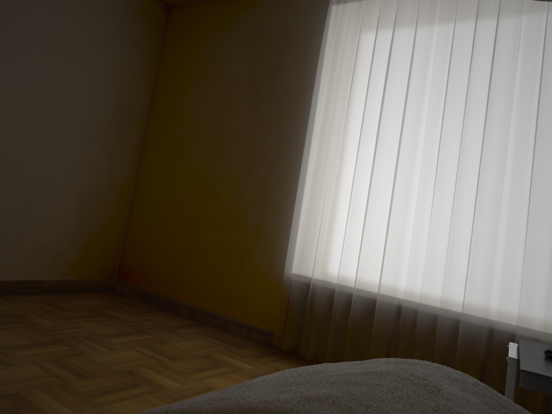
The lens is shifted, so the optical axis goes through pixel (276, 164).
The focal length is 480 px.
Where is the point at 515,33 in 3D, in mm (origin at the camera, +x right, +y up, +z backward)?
(1193, 651, -2377)

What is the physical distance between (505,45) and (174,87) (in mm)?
2510

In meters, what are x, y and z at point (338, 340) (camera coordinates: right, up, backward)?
(0.34, -0.97, -2.62)

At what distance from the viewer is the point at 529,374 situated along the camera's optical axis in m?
1.14

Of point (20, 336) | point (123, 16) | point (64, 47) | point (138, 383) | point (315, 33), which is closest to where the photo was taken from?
point (138, 383)

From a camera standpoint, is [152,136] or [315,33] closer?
[315,33]

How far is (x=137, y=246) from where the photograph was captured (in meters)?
3.83

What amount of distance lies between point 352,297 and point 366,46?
1.48 meters

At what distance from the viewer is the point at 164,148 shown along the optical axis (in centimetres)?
386

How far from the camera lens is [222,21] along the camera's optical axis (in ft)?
12.3

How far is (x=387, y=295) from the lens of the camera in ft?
8.14

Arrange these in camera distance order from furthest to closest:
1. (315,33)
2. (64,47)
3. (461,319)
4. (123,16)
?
1. (123,16)
2. (64,47)
3. (315,33)
4. (461,319)

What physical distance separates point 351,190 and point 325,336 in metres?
0.83

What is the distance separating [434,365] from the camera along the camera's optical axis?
1.09 meters

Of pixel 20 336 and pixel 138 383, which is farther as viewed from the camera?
pixel 20 336

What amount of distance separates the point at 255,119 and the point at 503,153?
5.44 feet

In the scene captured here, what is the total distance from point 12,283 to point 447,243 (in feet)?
9.25

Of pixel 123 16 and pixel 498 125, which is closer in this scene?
pixel 498 125

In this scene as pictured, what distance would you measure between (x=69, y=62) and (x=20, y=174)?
0.88 metres

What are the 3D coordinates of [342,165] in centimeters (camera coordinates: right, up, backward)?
(39, -1, -278)

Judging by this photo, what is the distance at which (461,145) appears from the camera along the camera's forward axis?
2.40m

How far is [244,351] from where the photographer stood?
2771mm

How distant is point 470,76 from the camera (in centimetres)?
245
